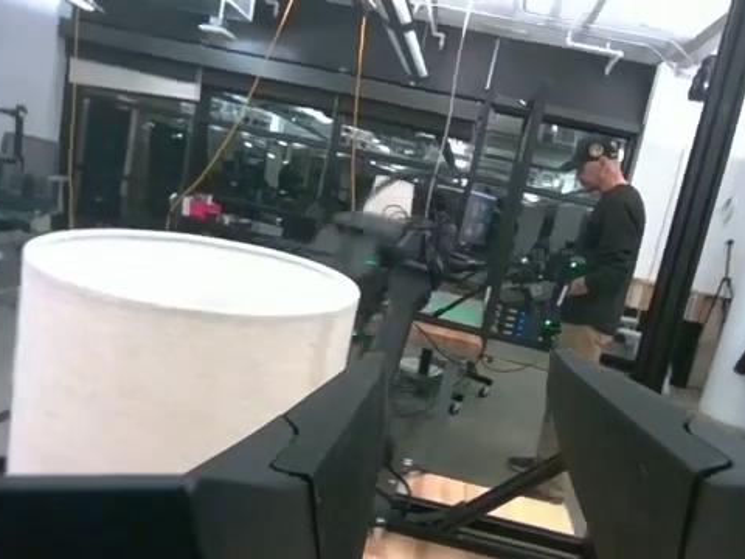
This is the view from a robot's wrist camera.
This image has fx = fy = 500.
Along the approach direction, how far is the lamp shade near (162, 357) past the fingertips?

7.7 cm

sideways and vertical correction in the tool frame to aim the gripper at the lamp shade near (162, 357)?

left 11.4 cm and down 3.8 cm

